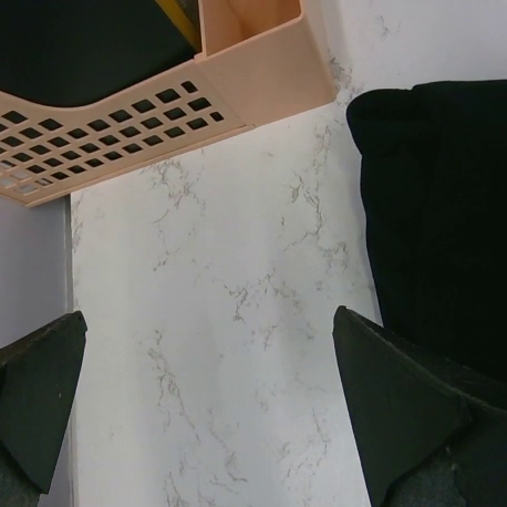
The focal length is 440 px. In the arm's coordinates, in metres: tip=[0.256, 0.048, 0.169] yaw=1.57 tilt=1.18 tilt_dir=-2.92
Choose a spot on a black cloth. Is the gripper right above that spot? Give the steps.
Black cloth: at (461, 166)
Going straight down, the gripper lands at: (325, 347)
Offset right in the picture ≈ 0.089 m
Offset up in the picture ≈ 0.088 m
Picture right, in the arm's axes = (cos(yaw), sin(yaw)) = (cos(1.57), sin(1.57)) = (0.001, 1.000)
Picture up, in the arm's axes = (-sin(yaw), cos(yaw)) = (-1.000, 0.001)
Move = offset right · picture right + offset up · picture up = 0.089 · (0.001, 1.000) + 0.088 · (-1.000, 0.001) = (-0.088, 0.089) m
New position = tip + move = (0.256, 0.048) + (-0.088, 0.089) = (0.168, 0.137) m
Length of the move = √((-0.088)² + 0.089²) = 0.125 m
Lined up (within 0.02 m)? 0.125 ≥ 0.02, so no
